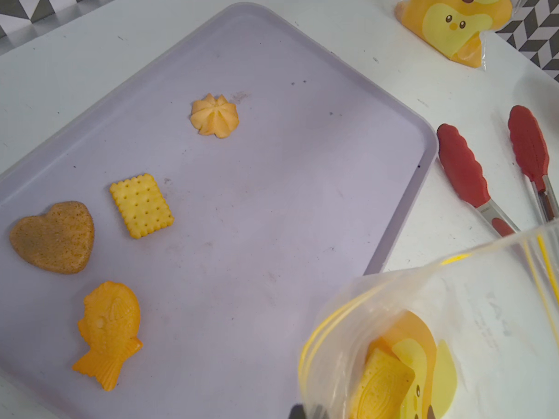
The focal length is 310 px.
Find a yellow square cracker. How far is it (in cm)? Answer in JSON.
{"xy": [142, 205], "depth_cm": 25.8}
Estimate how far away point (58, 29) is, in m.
0.310
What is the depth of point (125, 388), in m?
0.211
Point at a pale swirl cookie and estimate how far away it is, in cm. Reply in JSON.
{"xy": [215, 114], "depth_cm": 30.4}
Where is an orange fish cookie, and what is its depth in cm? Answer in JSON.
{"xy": [108, 332], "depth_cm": 21.5}
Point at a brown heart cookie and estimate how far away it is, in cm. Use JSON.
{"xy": [55, 236], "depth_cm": 23.3}
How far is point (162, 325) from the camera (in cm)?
23.1
